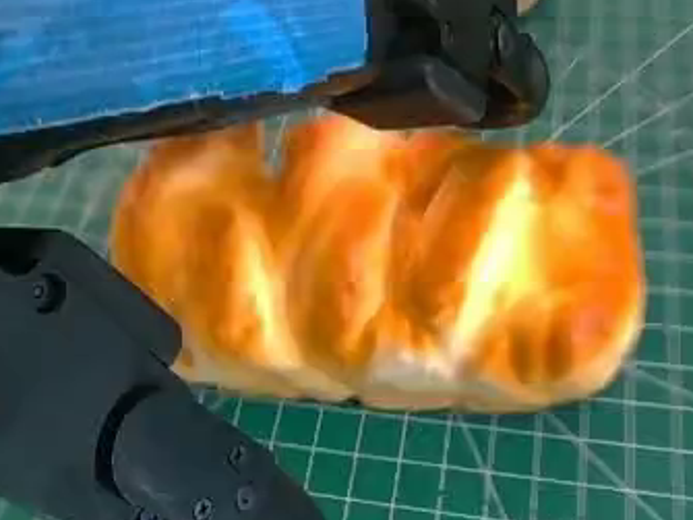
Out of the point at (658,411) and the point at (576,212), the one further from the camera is the point at (658,411).
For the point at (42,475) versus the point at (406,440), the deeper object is the point at (406,440).
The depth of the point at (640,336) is 7.1 inches.
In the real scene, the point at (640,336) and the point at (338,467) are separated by 2.8 inches, point to point.
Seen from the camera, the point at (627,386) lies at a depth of 6.9 inches.
